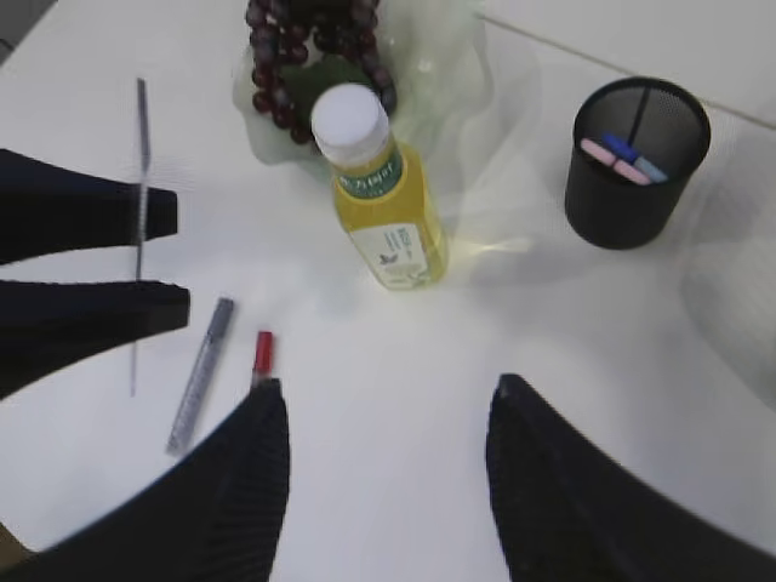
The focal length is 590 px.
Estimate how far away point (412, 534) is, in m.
0.43
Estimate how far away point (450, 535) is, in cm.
42.1
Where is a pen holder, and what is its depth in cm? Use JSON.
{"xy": [658, 120], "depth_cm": 42.2}
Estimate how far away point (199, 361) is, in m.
0.50
